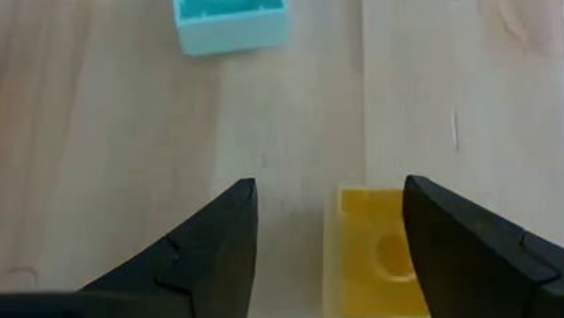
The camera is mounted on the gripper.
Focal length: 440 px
Is it the case that the surface at (171, 135) is closer to the camera than the small yellow square plastic block at (379, 272)? Yes or no?
No.
Is it the case that the surface at (414, 192) is closer to the camera than the surface at (167, 226)? Yes or no?
Yes.
What is the depth value of the surface at (307, 257)? A rough figure will do. Reply in plain English.
Depth: 13 centimeters.
What's the distance between the surface at (158, 81) and the small yellow square plastic block at (379, 272)? A rough figure will do. Reply in plain English.
Just about 9 centimeters.
From where this photo was taken, how far away is the surface at (394, 184)? A rough figure will do. Reply in plain English.
Depth: 14 centimeters.
Depth reading at the surface at (158, 81)? A rough figure will do. Reply in plain English.
Roughly 14 centimeters.
Report the depth value at the surface at (146, 89). A rough figure will do. Reply in plain English.
Somewhere near 14 centimeters.
